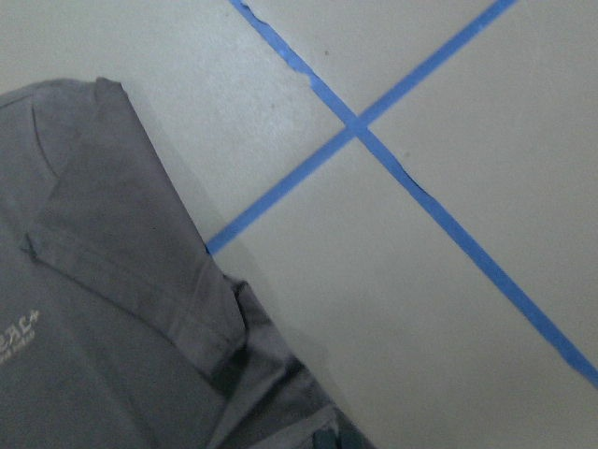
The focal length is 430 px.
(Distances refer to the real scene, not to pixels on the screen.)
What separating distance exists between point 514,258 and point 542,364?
0.062m

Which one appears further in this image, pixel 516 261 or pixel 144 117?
pixel 144 117

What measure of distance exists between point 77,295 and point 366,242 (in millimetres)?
195

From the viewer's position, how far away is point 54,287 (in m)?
0.291

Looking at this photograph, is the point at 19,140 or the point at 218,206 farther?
the point at 19,140

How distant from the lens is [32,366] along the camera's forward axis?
27.9 cm

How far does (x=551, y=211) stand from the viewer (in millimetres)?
267

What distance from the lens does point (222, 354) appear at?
26.5cm

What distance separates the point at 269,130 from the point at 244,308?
0.124 metres

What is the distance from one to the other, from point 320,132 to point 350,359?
0.152 meters

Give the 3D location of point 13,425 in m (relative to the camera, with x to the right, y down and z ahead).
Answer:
(-0.181, 0.127, 0.271)

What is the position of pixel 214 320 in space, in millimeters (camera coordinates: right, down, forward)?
(-54, 61, 270)

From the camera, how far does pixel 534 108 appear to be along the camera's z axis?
0.286 metres

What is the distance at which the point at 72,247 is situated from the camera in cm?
29.4

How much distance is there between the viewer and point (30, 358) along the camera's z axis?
11.04 inches

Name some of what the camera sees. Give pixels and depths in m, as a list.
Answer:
- sleeve (112, 296): 0.284 m

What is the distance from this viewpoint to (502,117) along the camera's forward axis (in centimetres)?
28.6

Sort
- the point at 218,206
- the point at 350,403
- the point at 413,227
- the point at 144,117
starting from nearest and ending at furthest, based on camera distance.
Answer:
the point at 350,403, the point at 413,227, the point at 218,206, the point at 144,117
